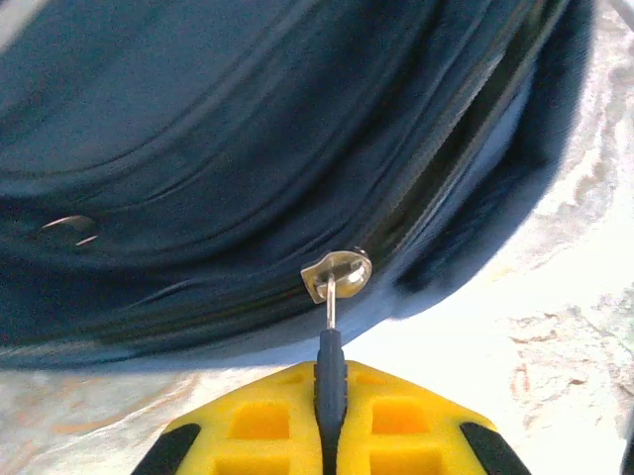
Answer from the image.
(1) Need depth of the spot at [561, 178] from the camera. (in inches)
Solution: 10.6 in
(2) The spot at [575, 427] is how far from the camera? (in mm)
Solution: 224 mm
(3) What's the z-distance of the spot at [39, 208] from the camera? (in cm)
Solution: 15.8 cm
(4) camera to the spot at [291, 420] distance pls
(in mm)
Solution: 67 mm
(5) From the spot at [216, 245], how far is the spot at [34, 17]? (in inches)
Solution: 4.9 in
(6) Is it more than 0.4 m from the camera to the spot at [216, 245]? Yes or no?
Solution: no
